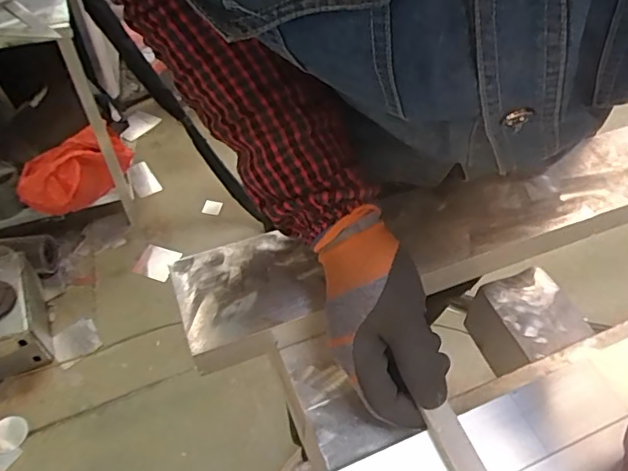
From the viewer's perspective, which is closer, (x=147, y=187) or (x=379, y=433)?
(x=379, y=433)

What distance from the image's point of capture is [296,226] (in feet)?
1.365

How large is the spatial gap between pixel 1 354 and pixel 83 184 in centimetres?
43.2

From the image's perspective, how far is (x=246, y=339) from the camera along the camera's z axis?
17.65 inches

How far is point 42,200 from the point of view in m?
1.309

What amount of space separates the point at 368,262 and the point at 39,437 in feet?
3.499

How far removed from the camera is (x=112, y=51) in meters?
1.739

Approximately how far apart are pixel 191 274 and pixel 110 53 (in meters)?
1.499

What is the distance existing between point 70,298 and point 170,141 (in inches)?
24.20

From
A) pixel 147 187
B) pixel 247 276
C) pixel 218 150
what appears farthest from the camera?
pixel 147 187

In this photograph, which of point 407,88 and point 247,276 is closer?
point 407,88

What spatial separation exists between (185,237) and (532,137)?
1300mm

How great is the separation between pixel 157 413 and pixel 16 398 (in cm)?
31.0

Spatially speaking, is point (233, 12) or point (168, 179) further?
point (168, 179)

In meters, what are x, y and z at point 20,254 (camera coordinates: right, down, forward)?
(-0.673, 0.043, 1.263)

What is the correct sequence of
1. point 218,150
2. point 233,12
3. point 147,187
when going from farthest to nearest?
point 147,187, point 218,150, point 233,12

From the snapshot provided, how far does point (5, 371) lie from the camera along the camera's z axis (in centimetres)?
121.0

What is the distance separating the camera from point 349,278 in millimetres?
385

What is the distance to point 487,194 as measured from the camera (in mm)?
537

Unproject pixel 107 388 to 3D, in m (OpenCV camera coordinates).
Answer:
(-0.462, 0.343, 1.220)

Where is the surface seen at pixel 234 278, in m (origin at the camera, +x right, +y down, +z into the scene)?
(-0.070, 0.038, 0.476)

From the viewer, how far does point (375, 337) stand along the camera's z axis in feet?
1.257

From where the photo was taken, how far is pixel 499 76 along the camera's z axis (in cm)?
24.7
